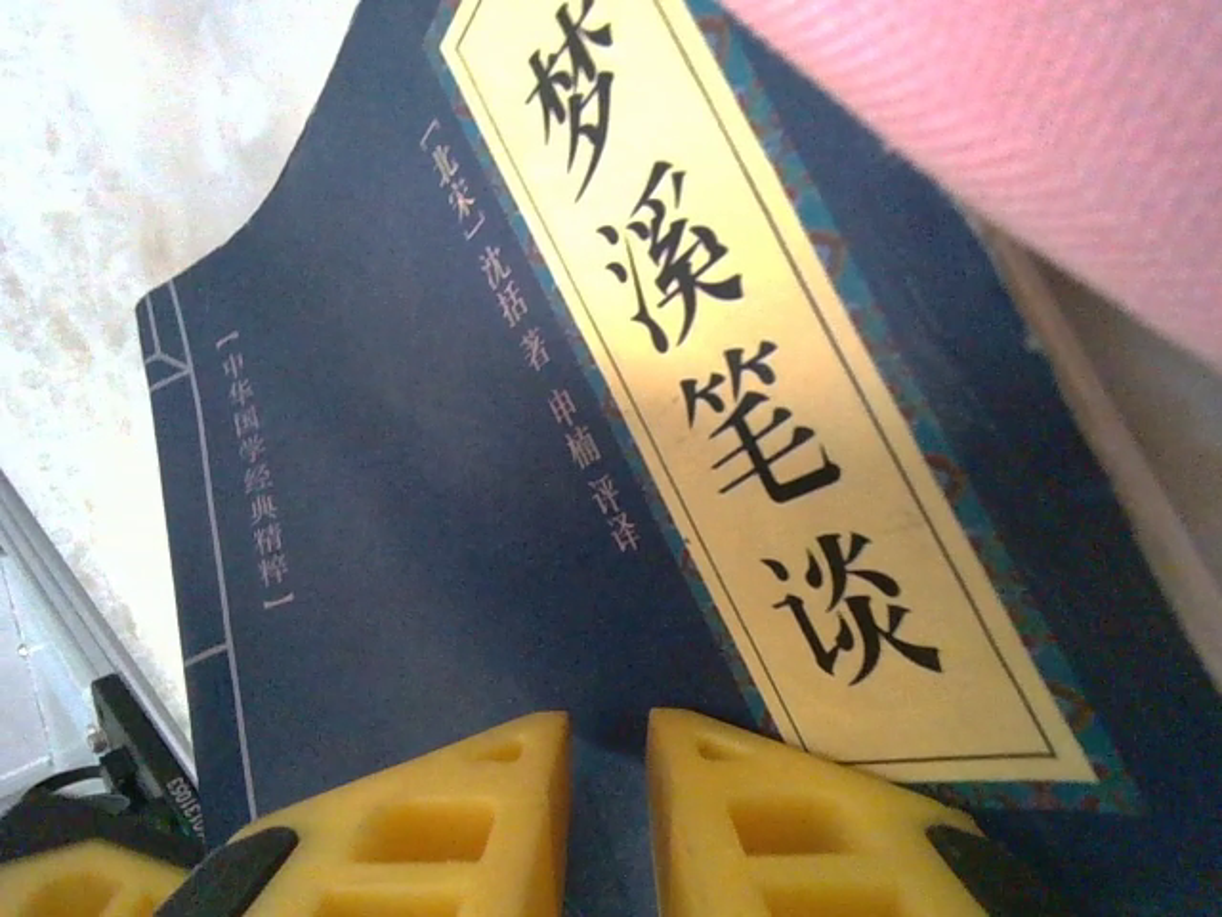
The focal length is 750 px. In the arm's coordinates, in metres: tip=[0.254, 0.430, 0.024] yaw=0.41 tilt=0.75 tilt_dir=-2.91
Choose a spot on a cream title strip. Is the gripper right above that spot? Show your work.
Cream title strip: pixel (745, 383)
Where the gripper would land: (630, 740)
Offset right in the image ≈ 0.014 m
Offset up in the image ≈ 0.049 m
Image right, in the arm's axes = (cos(yaw), sin(yaw)) = (cos(0.41), sin(0.41)) = (0.917, 0.399)
Image up, in the arm's axes = (-sin(yaw), cos(yaw)) = (-0.399, 0.917)
Move = offset right * image right + offset up * image up = 0.014 * (0.917, 0.399) + 0.049 * (-0.399, 0.917) = (-0.007, 0.051) m
New position = tip + move = (0.254, 0.430) + (-0.007, 0.051) = (0.247, 0.481) m
Distance to move = sqrt((-0.007)^2 + 0.051^2) = 0.051 m
Lined up (within 0.02 m)? 0.051 >= 0.02, so no
